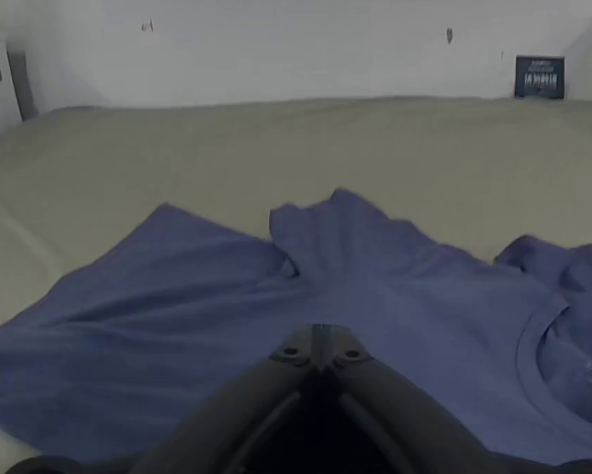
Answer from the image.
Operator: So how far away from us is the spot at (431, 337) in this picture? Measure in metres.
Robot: 0.320 m
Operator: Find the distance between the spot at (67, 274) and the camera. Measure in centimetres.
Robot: 44.7 cm
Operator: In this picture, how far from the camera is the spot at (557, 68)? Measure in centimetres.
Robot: 97.7 cm
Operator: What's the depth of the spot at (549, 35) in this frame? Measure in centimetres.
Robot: 92.8 cm
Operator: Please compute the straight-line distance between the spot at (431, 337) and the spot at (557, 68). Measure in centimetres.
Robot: 113.1 cm
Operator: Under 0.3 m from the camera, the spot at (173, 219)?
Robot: nope
